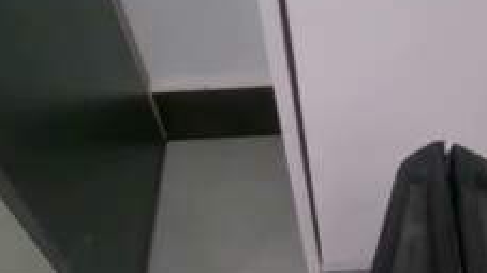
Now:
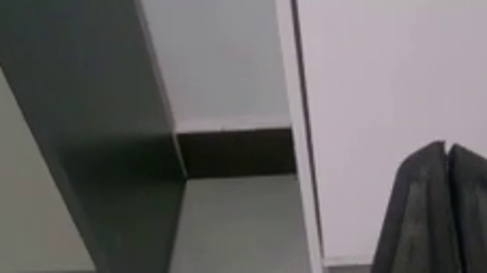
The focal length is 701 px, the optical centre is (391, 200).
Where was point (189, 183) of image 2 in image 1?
[170, 146]
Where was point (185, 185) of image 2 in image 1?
[165, 148]
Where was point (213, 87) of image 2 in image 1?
[193, 41]
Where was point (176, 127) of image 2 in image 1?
[152, 86]
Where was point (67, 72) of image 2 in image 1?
[7, 57]
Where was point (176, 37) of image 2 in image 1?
out of view
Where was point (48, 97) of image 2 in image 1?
out of view
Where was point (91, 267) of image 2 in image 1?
out of view
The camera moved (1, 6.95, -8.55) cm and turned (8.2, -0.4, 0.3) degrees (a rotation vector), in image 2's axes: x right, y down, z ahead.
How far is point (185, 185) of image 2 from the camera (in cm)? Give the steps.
Same point in image 1: (165, 148)
Lens distortion: small
Without the rotation = (165, 148) rotated by (-8.2, 0.4, -0.3) degrees = (170, 250)
Shift in y = 250 − 185 = 65 px
Pixels from centre = 250 − 200 = 50 px
Depth = (focal length × move down − pixels from centre × move ahead) / shift = (701 × 6.95 − 50 × (-8.55)) / 65 = (4871.95 − (-427.5)) / 65 = 5299.45 / 65 = 81.5 cm
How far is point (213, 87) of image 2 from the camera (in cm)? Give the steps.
Same point in image 1: (193, 41)
Lens distortion: small
Without the rotation = (193, 41) rotated by (-8.2, 0.4, -0.3) degrees = (202, 145)
Shift in y = 145 − 87 = 58 px
Pixels from centre = 145 − 200 = -55 px
Depth = (focal length × move down − pixels from centre × move ahead) / shift = (701 × 6.95 − (-55) × (-8.55)) / 58 = (4871.95 − 470.25) / 58 = 4401.7 / 58 = 75.9 cm
